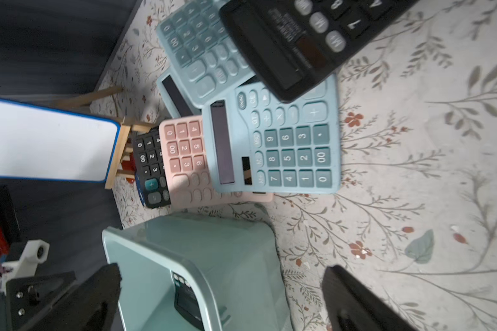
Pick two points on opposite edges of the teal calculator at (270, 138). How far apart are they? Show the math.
Real size ≈ 14.9 cm
Edges: (204, 143), (339, 133)
Apparent size = √((339 − 204)² + (143 − 133)²) = 135 px
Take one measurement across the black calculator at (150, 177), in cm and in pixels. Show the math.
Real size ≈ 11.8 cm
Edges: (143, 134), (155, 207)
Apparent size = √((155 − 143)² + (207 − 134)²) = 74 px
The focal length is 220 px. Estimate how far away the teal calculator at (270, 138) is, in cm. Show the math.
Distance from the camera = focal length × real size ÷ apparent size = 220 × 14.9 ÷ 135 = 24.3 cm
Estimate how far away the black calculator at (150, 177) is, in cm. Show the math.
Distance from the camera = focal length × real size ÷ apparent size = 220 × 11.8 ÷ 74 = 35.1 cm
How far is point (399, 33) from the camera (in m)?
0.176
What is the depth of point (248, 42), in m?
0.207
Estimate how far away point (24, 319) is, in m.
0.280
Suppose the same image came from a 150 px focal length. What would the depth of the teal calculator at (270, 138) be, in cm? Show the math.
Distance from the camera = focal length × real size ÷ apparent size = 150 × 14.9 ÷ 135 = 16.6 cm
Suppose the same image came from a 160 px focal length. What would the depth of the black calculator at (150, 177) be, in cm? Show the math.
Distance from the camera = focal length × real size ÷ apparent size = 160 × 11.8 ÷ 74 = 25.5 cm
